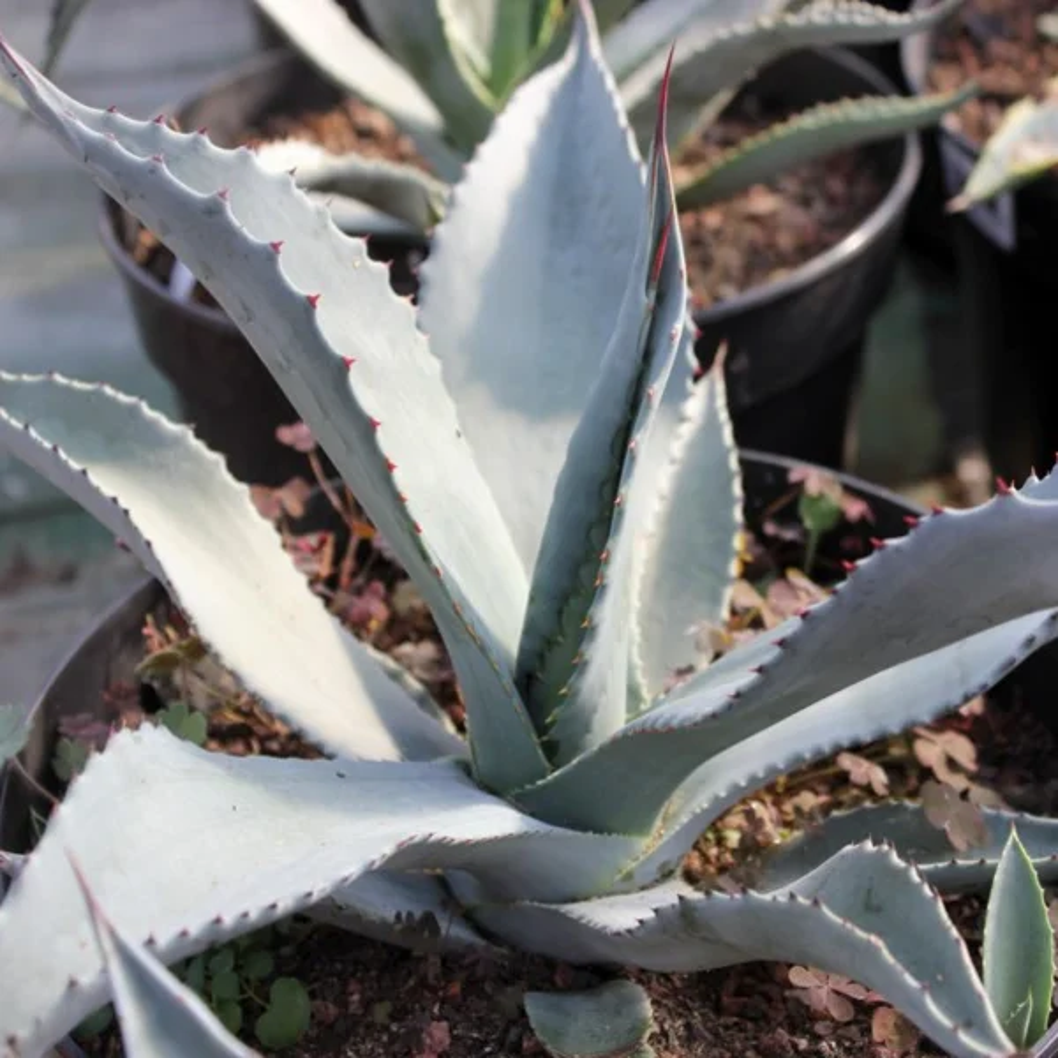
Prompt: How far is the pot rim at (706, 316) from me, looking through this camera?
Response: 718 mm.

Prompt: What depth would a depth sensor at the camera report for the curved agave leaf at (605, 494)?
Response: 523 mm.

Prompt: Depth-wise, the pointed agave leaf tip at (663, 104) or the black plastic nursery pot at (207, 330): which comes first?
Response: The pointed agave leaf tip.

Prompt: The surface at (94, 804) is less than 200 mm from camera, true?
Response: No.

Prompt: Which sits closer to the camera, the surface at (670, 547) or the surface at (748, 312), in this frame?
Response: The surface at (670, 547).

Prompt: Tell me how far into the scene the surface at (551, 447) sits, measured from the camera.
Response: 571 mm.

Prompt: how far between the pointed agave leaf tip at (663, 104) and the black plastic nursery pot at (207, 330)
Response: 295 mm.

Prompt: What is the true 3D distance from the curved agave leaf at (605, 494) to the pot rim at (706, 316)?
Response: 208 mm.

